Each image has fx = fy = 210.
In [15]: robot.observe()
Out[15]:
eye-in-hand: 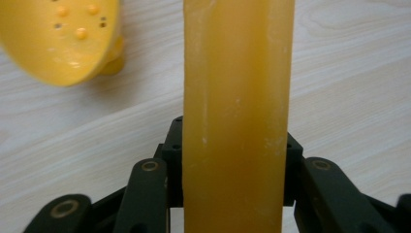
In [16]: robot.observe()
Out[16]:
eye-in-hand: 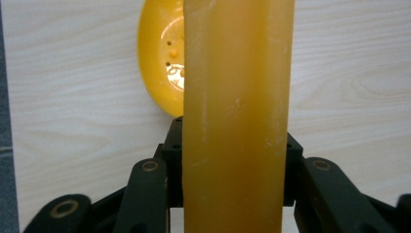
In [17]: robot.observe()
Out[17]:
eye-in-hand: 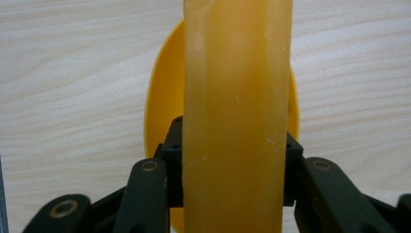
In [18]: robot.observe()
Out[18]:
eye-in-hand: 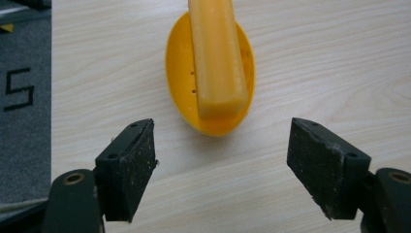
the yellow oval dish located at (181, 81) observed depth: 7.4 in
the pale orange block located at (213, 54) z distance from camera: 5.6 in
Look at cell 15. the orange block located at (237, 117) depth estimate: 2.4 in
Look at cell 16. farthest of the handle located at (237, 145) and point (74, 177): point (74, 177)
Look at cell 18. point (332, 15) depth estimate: 10.7 in
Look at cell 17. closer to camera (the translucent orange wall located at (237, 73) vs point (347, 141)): the translucent orange wall located at (237, 73)
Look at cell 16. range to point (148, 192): 2.4 in
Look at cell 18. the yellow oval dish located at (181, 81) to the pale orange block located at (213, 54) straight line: 2.1 in
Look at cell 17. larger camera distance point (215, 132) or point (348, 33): point (348, 33)
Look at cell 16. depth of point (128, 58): 8.6 in
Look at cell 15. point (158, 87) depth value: 7.3 in
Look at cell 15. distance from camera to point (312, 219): 2.5 in
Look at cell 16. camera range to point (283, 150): 2.6 in
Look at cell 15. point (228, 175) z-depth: 2.5 in
